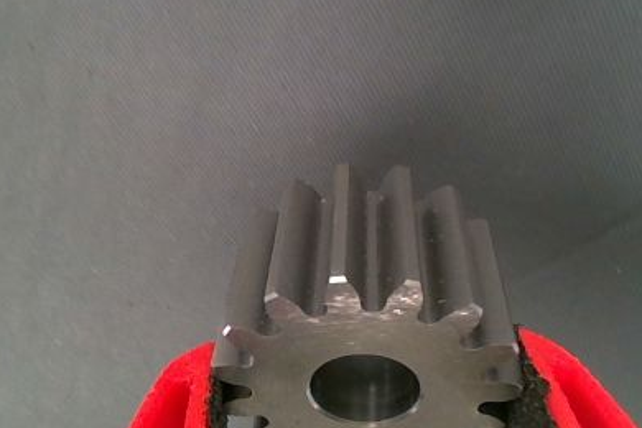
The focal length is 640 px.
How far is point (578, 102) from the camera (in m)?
0.151
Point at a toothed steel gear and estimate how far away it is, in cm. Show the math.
Pixel: (369, 339)
Edge pixels: (227, 319), (507, 319)
Size in pixels = 507 - 227 = 280 px
Actual size ≈ 3.6 cm
Distance from the camera = focal length · actual size / size in pixels = 640 · 3.6 / 280 = 8.2 cm
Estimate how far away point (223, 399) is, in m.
0.087
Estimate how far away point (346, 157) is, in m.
0.162
